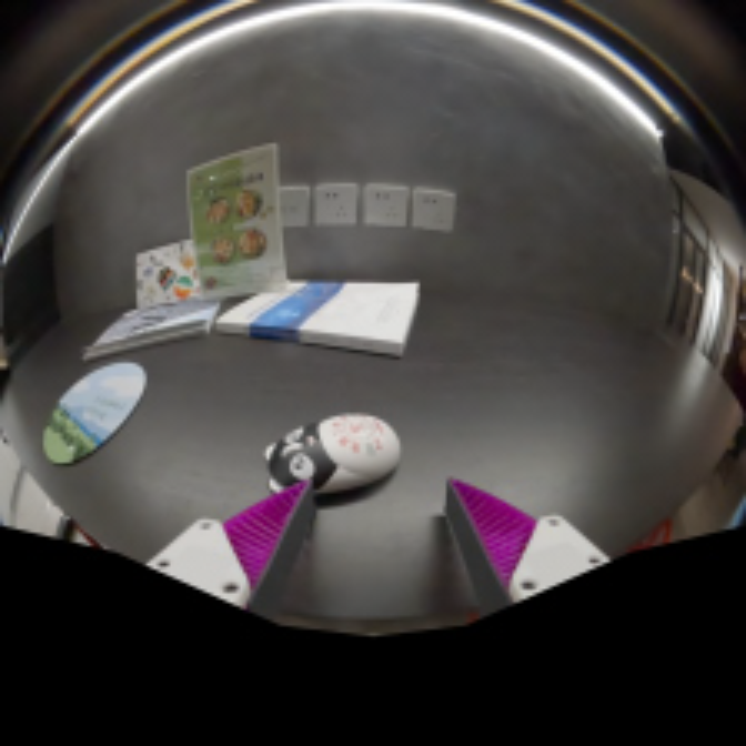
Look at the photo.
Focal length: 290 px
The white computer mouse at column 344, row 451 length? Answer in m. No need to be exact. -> About 0.09 metres.
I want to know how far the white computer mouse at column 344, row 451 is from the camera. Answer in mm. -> About 185 millimetres.
